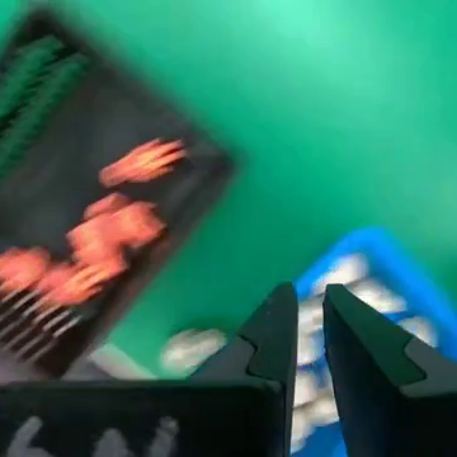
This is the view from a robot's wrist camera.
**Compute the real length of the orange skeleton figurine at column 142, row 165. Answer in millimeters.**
49 millimeters.

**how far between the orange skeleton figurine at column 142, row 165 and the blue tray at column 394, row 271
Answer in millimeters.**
I'd say 156 millimeters.

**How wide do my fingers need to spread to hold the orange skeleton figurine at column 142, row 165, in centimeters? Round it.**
About 2 centimeters, judging by the image.

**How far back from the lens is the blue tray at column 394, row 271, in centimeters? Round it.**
Its depth is about 24 centimeters.

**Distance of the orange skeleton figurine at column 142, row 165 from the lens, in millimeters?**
About 230 millimeters.

